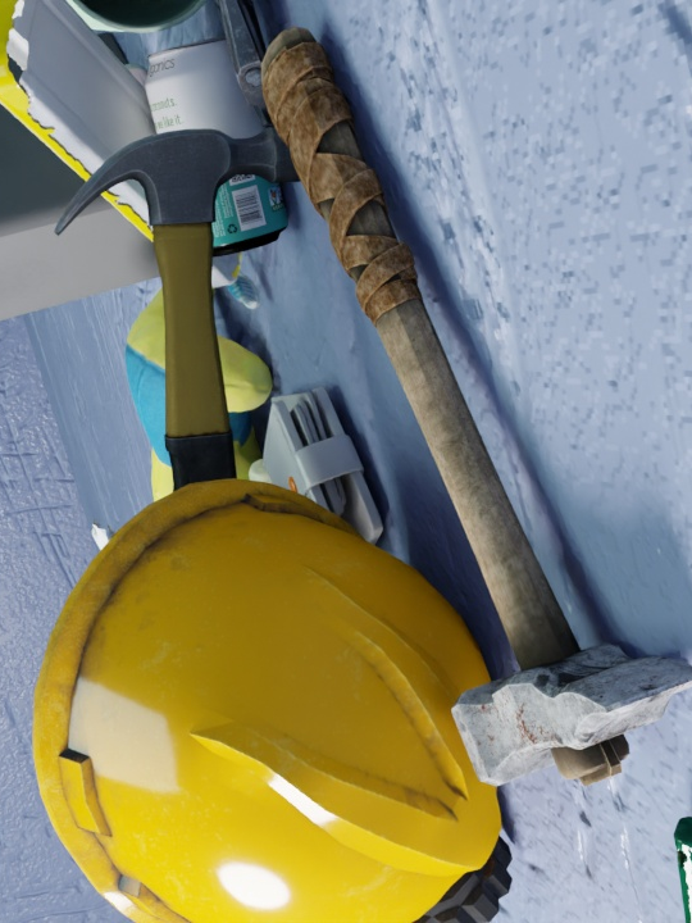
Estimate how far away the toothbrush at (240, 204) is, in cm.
73.9
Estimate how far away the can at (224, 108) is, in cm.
59.5
